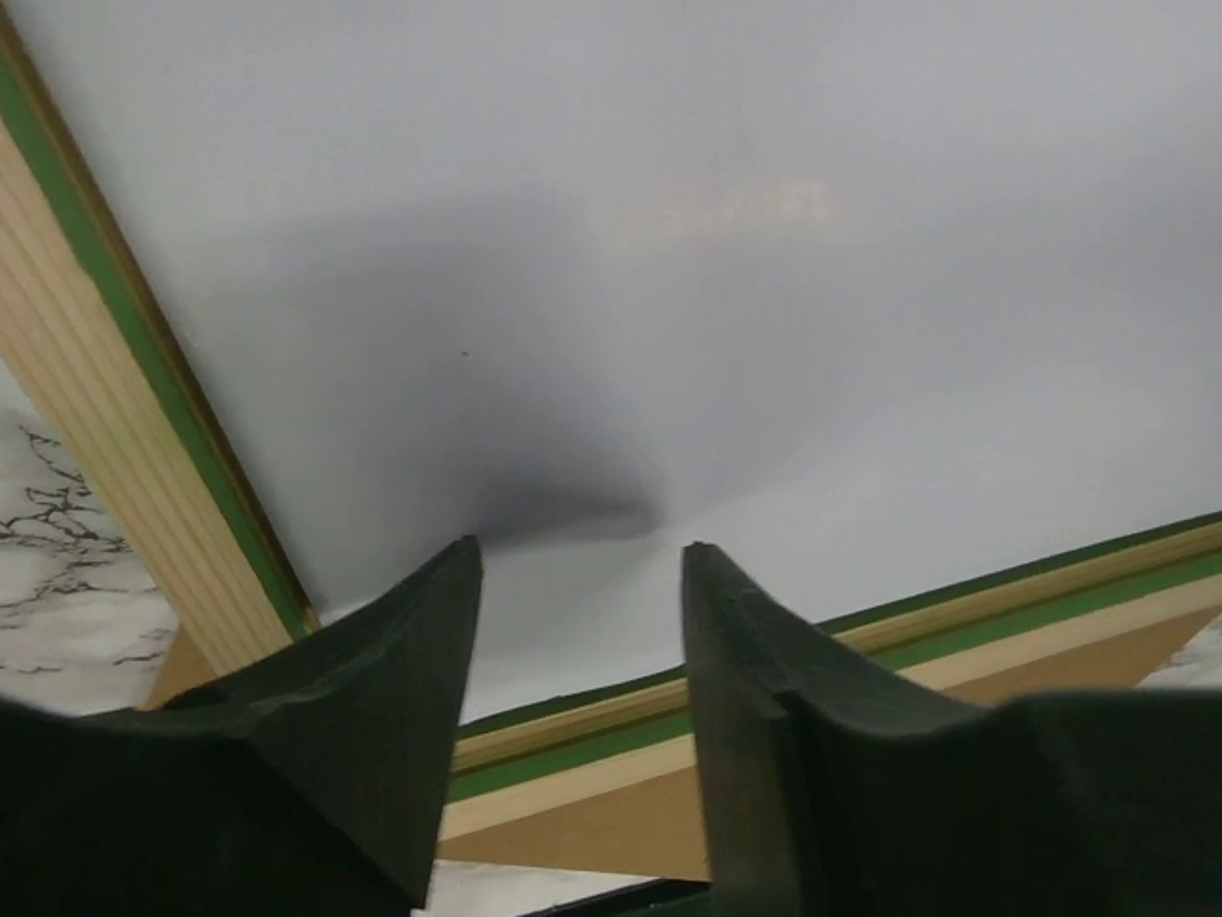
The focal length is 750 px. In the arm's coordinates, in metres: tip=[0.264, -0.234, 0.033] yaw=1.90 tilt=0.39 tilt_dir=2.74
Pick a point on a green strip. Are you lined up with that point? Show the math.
Green strip: pixel (48, 167)
Where the gripper would land: (576, 539)
Gap right in the image ≈ -0.065 m
Gap up in the image ≈ 0.078 m
Image right, in the arm's axes = (cos(yaw), sin(yaw)) = (cos(1.90), sin(1.90)) = (-0.323, 0.946)
Image up, in the arm's axes = (-sin(yaw), cos(yaw)) = (-0.946, -0.323)
Move = gap right × image right + gap up × image up = -0.065 × (-0.323, 0.946) + 0.078 × (-0.946, -0.323) = (-0.053, -0.087) m
New position = tip + move = (0.264, -0.234) + (-0.053, -0.087) = (0.211, -0.321) m
Length of the move = √((-0.053)² + (-0.087)²) = 0.102 m
Lined up (within 0.02 m)? 0.102 ≥ 0.02, so no
